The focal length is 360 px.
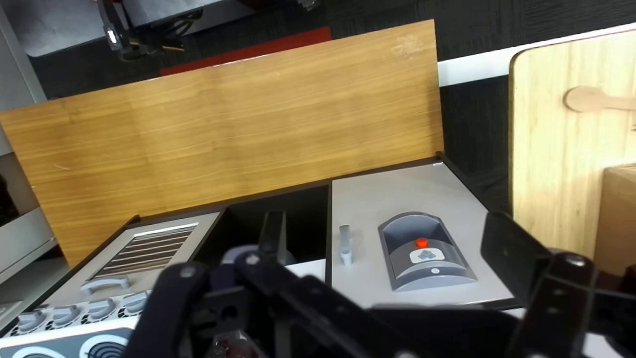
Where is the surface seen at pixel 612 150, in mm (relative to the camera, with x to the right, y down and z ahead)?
(488, -50, 604)

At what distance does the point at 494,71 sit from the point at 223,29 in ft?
2.932

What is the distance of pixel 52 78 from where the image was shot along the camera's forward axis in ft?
4.146

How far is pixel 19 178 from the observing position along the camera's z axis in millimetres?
1156

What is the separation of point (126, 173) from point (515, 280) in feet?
3.544

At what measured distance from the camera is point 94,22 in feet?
1.746

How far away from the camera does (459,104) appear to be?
4.074ft

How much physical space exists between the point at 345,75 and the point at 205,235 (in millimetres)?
521

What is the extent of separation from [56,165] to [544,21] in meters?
1.513

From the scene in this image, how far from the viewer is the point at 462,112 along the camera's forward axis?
125.0cm

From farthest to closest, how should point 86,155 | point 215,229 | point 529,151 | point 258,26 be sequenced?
point 258,26, point 86,155, point 215,229, point 529,151

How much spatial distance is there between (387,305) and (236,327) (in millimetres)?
381

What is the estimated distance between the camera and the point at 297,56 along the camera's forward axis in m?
0.909

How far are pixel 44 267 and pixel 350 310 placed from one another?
1.558 meters

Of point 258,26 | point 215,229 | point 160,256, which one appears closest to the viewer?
point 160,256

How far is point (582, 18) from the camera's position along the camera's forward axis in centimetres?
113.3

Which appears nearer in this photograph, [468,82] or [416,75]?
[416,75]

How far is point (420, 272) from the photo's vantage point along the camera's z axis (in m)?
0.480

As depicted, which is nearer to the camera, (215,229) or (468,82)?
(215,229)

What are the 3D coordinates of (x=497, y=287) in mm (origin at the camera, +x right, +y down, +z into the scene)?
(220, 131, 447)

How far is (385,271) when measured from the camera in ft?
1.733

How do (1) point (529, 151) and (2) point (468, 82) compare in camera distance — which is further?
(2) point (468, 82)

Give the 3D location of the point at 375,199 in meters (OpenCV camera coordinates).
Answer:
(0.124, 0.040, 0.776)
